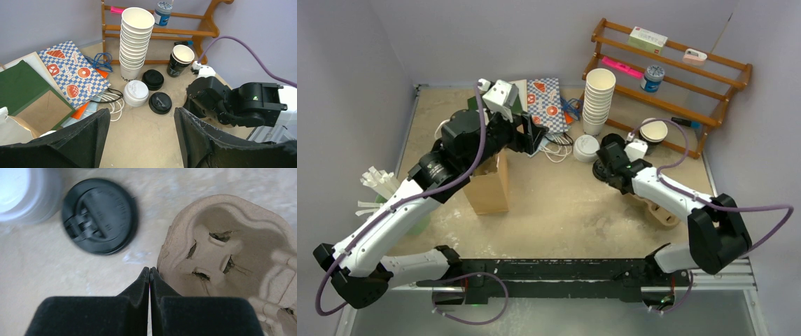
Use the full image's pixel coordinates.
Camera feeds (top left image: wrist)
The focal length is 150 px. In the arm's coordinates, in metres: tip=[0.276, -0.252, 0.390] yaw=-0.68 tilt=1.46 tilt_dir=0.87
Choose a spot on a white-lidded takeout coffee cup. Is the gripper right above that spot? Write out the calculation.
White-lidded takeout coffee cup: pixel (136, 93)
Spot straight below the gripper: (120, 166)
Gap right in the picture ~ 0.025 m
Gap up in the picture ~ 0.226 m
Picture right, in the arm's axes = (cos(yaw), sin(yaw)) = (cos(-0.68), sin(-0.68)) = (0.778, -0.629)
Picture up, in the arm's axes = (-sin(yaw), cos(yaw)) = (0.629, 0.778)
Move = gap right * picture right + gap up * picture up = 0.025 * (0.778, -0.629) + 0.226 * (0.629, 0.778) = (0.162, 0.160) m
New position = tip + move = (0.276, -0.252) + (0.162, 0.160) = (0.438, -0.092) m
Length of the move = sqrt(0.162**2 + 0.160**2) = 0.228 m
Lined up (within 0.02 m)? 0.228 >= 0.02, so no
